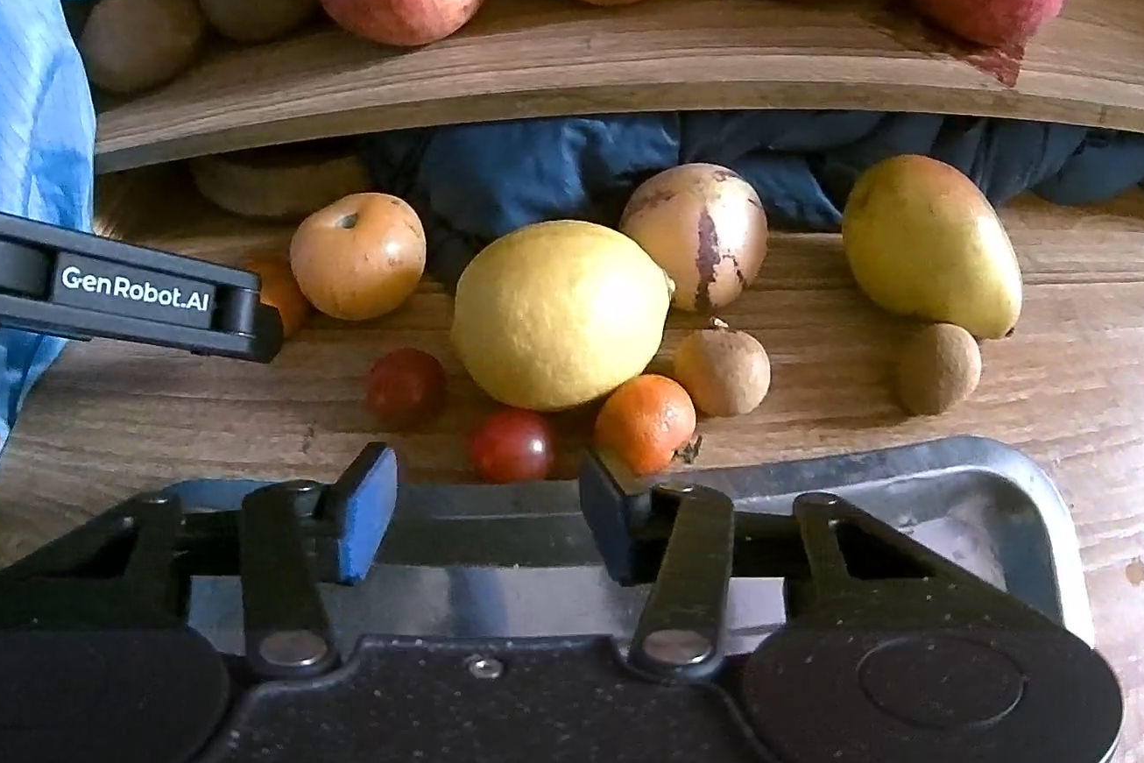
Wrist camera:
In distance from the camera, the metal tray near (943, 505) compared with the orange persimmon-like fruit near (358, 257) is closer.
The horizontal direction the orange persimmon-like fruit near (358, 257) must move in the image to reach the pear is right.
Horizontal move in the image needed to bring the pear to the lemon: left.
Vertical direction in the photo, the metal tray near (943, 505) to the orange persimmon-like fruit near (358, 257): up.
from the camera's view, the lemon is, relative to the metal tray near (943, 505), on the left.
The way the metal tray near (943, 505) must go, vertically in the frame, to land at the pear is up.
